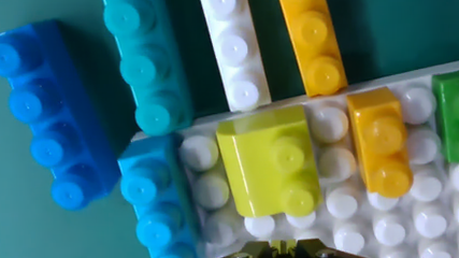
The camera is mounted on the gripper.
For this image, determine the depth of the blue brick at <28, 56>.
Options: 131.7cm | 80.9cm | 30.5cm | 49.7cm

30.5cm

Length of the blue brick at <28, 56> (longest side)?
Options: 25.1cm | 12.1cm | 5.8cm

12.1cm

